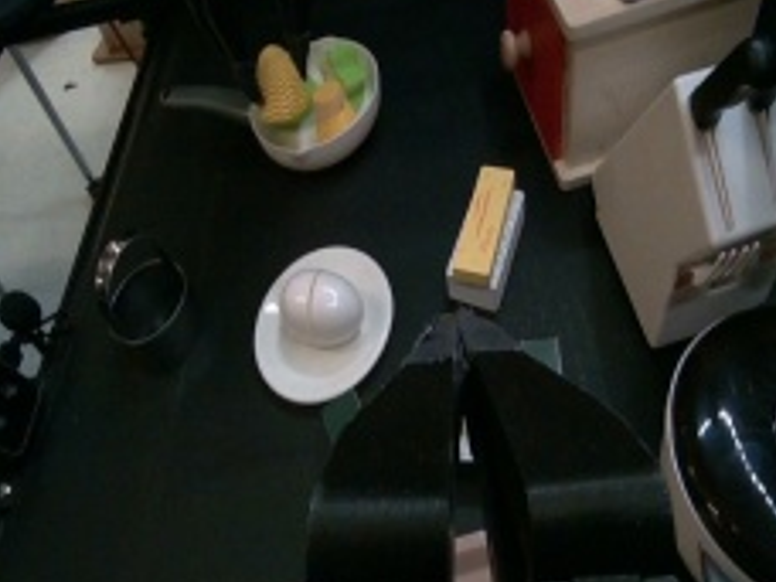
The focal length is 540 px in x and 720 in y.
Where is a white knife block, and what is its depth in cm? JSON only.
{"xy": [692, 222], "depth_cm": 25.2}
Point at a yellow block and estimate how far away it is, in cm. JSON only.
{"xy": [485, 219], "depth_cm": 35.2}
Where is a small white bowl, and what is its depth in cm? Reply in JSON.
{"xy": [314, 154], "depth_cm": 41.5}
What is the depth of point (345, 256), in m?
0.381
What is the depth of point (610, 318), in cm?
33.6
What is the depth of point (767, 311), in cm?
26.8
